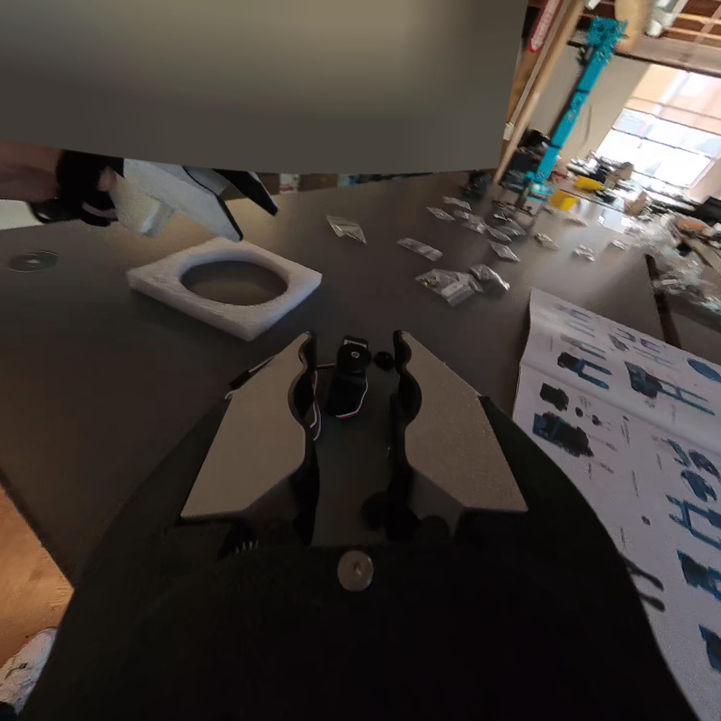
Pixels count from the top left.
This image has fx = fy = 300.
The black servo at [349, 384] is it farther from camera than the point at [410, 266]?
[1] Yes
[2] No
2
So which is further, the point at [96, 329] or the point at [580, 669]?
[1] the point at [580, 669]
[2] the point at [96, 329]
2
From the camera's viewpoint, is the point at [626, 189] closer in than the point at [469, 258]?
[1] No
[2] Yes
1
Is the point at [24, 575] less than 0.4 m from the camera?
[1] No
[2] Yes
1
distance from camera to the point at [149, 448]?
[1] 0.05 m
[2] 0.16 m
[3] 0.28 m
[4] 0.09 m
2
